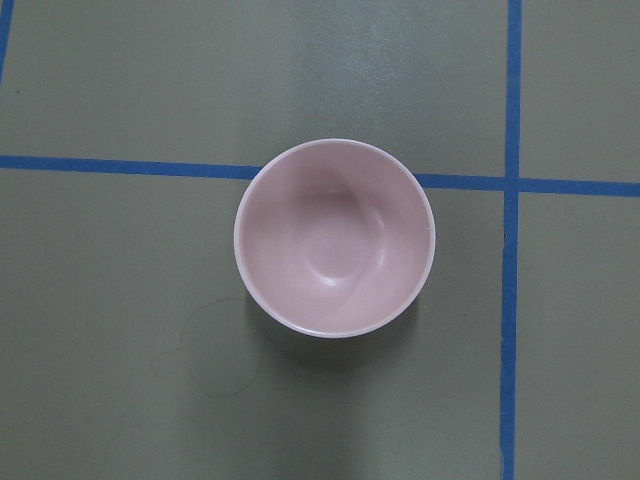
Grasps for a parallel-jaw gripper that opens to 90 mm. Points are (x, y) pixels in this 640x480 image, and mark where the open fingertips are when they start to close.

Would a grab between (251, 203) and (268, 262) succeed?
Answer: No

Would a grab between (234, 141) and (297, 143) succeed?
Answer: No

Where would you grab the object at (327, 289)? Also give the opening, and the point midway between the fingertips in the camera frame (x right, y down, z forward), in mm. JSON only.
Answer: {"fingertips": [[374, 227], [438, 207]], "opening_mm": 44, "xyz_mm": [58, -14, 308]}

